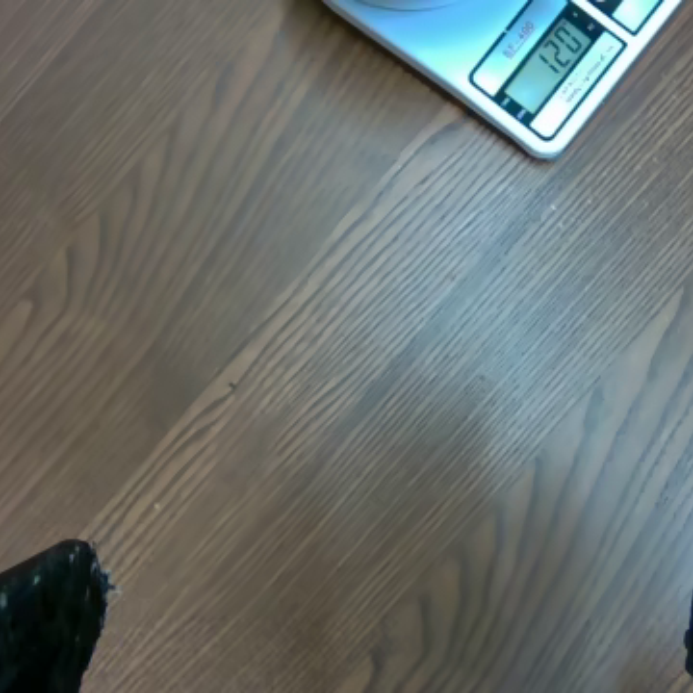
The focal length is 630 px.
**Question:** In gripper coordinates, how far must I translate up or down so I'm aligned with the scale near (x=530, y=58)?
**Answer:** up 6.5cm

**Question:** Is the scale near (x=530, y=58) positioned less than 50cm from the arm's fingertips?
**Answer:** yes

